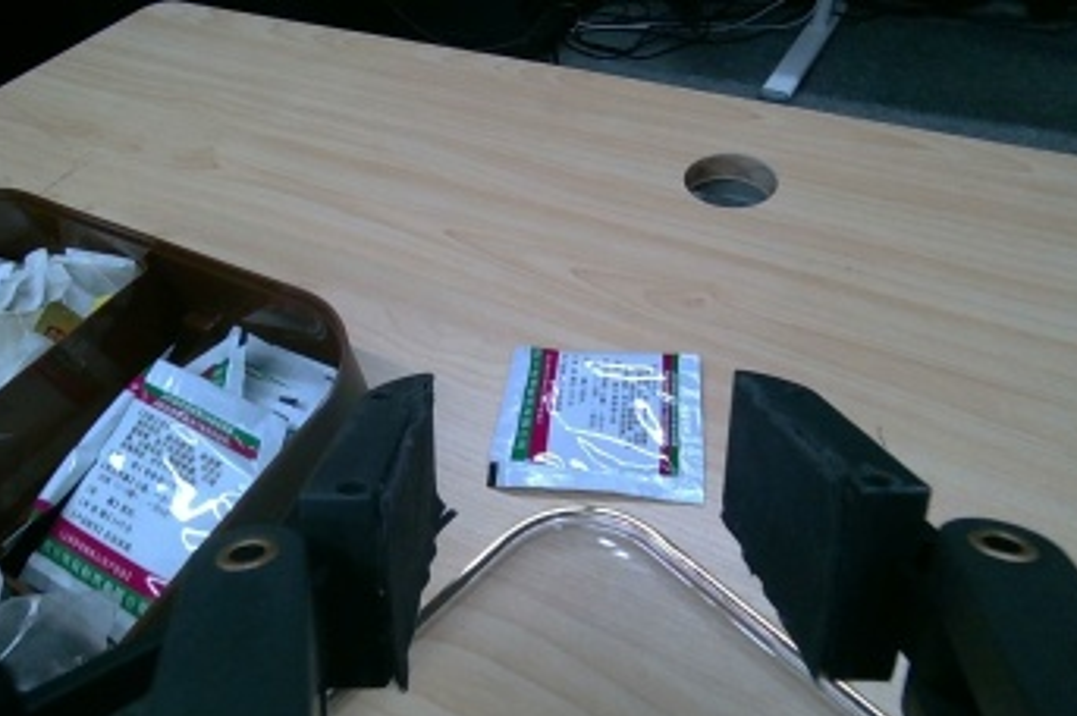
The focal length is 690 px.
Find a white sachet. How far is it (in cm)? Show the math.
Position in the image: (601, 425)
Edges: (496, 421), (703, 429)
Span in the image = √((703 − 496)² + (429 − 421)²) = 207 px
Physical span ≈ 8.4 cm
Distance = focal length × physical span ÷ span in the image = 690 × 8.4 ÷ 207 = 28.0 cm
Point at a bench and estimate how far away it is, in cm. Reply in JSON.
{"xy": [880, 299], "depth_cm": 31.2}
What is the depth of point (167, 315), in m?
0.30
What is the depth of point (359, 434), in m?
0.08
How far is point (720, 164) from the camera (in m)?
0.40
